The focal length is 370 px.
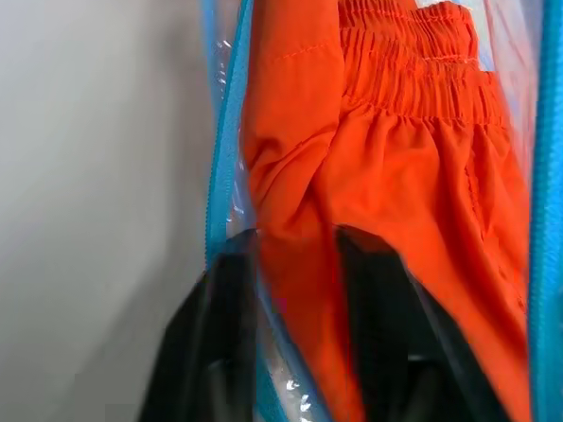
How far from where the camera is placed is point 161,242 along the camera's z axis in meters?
0.114

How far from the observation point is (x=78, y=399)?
8.9 centimetres

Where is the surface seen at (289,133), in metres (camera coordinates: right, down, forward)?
(0.002, -0.022, 0.105)

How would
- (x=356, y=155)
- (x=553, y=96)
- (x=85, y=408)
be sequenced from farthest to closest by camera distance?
(x=356, y=155), (x=85, y=408), (x=553, y=96)

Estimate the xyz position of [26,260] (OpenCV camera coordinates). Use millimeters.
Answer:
(-67, 13, 98)

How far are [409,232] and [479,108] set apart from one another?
0.206 ft

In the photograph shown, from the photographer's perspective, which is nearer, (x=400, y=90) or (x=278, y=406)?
(x=278, y=406)

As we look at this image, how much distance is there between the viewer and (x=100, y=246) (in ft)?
0.351

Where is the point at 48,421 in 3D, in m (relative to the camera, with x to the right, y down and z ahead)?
(-0.053, 0.048, 0.086)

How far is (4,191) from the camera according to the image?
0.336ft

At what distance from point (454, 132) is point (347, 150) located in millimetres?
44

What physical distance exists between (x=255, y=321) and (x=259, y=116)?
0.184ft

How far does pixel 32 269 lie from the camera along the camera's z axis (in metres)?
0.097

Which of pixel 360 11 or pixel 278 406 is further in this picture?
pixel 360 11

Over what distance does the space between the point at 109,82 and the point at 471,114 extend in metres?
0.131

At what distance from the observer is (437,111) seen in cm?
13.4

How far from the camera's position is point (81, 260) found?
0.103m

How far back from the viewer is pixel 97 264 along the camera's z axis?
0.105 metres

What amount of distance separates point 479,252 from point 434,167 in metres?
0.032

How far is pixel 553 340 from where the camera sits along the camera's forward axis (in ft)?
0.242

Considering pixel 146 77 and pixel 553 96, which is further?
pixel 146 77

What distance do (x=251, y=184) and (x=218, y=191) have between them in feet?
0.033

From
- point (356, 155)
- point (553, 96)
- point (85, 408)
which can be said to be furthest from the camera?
point (356, 155)
